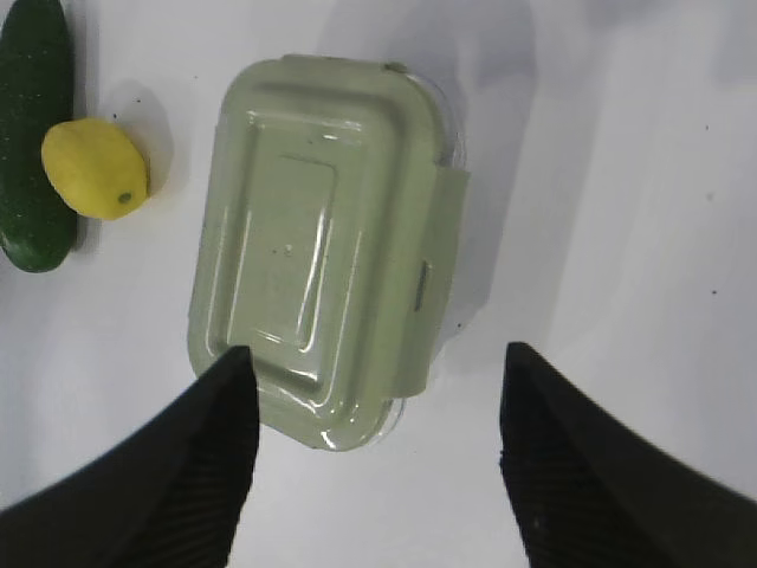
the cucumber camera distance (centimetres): 34.6
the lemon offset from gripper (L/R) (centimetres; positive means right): -14.3
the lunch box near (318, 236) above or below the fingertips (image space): above
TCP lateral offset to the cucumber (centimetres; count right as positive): -19.8
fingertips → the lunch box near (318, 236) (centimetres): 9.7
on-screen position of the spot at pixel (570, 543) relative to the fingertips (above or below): below
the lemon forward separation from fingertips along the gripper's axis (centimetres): 20.5
